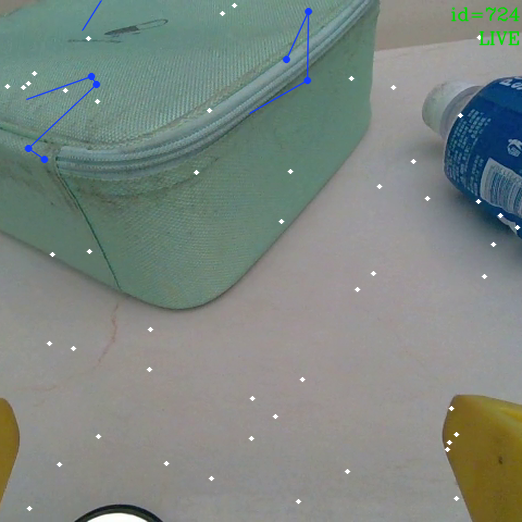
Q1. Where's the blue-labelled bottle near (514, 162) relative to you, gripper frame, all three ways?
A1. Right: 12 cm; up: 3 cm; forward: 11 cm

